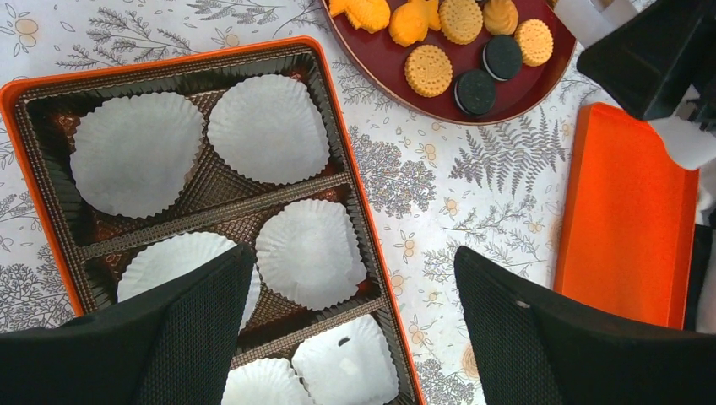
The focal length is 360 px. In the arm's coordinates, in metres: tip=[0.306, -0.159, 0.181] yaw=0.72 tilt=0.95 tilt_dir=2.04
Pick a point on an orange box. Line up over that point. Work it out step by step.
Orange box: at (95, 240)
Going straight down, the gripper lands at: (291, 235)
Offset right in the picture ~ -0.139 m
Offset up in the picture ~ -0.002 m
Picture right, in the arm's axes = (cos(yaw), sin(yaw)) = (cos(0.72), sin(0.72)) = (0.752, 0.659)
Picture up, in the arm's axes = (-sin(yaw), cos(yaw)) = (-0.659, 0.752)
Move = offset right * picture right + offset up * picture up = -0.139 * (0.752, 0.659) + (-0.002) * (-0.659, 0.752) = (-0.103, -0.093) m
Target = tip + move = (0.306, -0.159) + (-0.103, -0.093) = (0.203, -0.252) m
Distance to move = sqrt((-0.103)**2 + (-0.093)**2) = 0.139 m
Already lined up (within 0.02 m)? 0.139 >= 0.02, so no
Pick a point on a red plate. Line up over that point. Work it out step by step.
Red plate: at (379, 56)
Going straight down, the gripper lands at: (291, 235)
Offset right in the picture ~ 0.078 m
Offset up in the picture ~ 0.165 m
Picture right, in the arm's axes = (cos(yaw), sin(yaw)) = (cos(0.72), sin(0.72)) = (0.752, 0.659)
Picture up, in the arm's axes = (-sin(yaw), cos(yaw)) = (-0.659, 0.752)
Move = offset right * picture right + offset up * picture up = 0.078 * (0.752, 0.659) + 0.165 * (-0.659, 0.752) = (-0.050, 0.175) m
Target = tip + move = (0.306, -0.159) + (-0.050, 0.175) = (0.256, 0.016) m
Distance to move = sqrt((-0.050)**2 + 0.175**2) = 0.182 m
Already lined up (within 0.02 m)? 0.182 >= 0.02, so no
